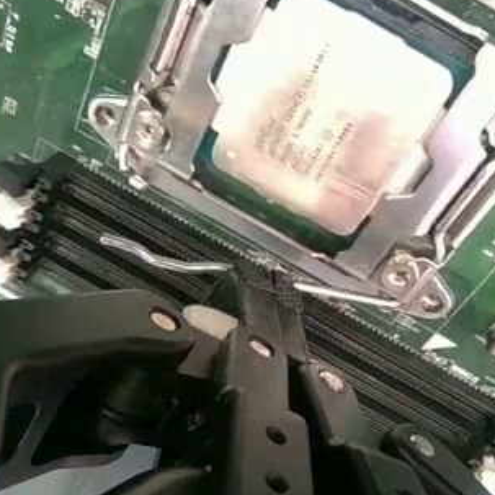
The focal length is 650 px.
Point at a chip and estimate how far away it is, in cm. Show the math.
Location: (332, 103)
Endpoints: (225, 62), (427, 166)
Apparent size = sqrt((427 - 225)**2 + (166 - 62)**2) = 227 px
Real size ~ 4.8 cm
Distance = focal length * real size / apparent size = 650 * 4.8 / 227 = 13.7 cm
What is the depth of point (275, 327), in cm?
13.2
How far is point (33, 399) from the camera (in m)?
0.091
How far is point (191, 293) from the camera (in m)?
0.184
